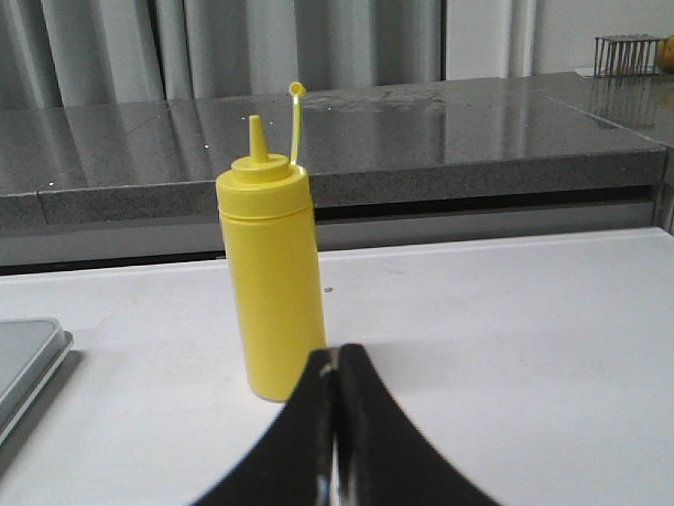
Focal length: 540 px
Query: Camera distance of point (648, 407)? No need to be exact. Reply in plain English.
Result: The depth is 367 mm.
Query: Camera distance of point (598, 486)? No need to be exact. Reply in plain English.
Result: The depth is 313 mm.
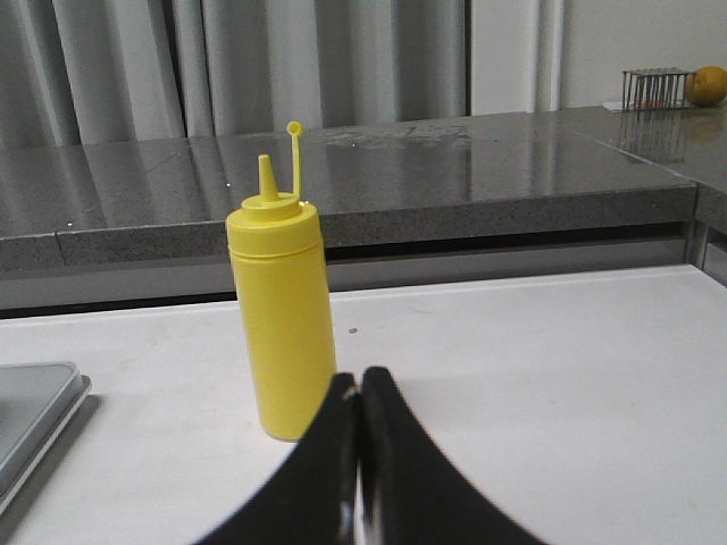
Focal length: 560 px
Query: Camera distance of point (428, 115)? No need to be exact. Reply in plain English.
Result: The depth is 1152 mm.
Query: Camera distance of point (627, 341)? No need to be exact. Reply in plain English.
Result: The depth is 490 mm.
